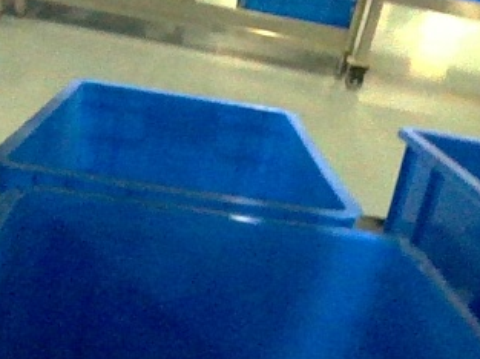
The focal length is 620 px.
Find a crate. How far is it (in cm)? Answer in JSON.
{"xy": [105, 138], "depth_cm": 91.4}
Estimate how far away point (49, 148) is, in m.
0.712
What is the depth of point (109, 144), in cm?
91.9
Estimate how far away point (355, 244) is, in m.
0.498
